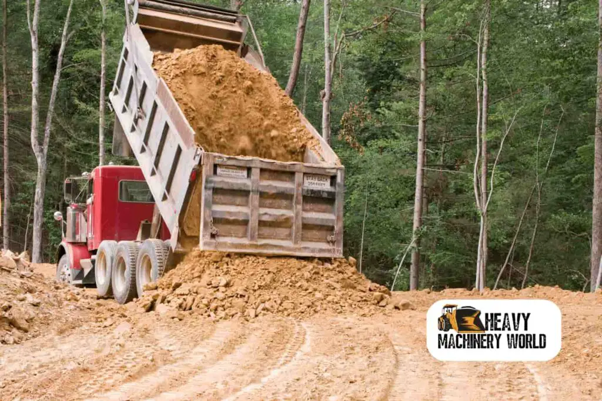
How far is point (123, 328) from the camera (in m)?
8.211
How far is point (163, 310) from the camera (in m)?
9.043
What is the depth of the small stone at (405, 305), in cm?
1027.7
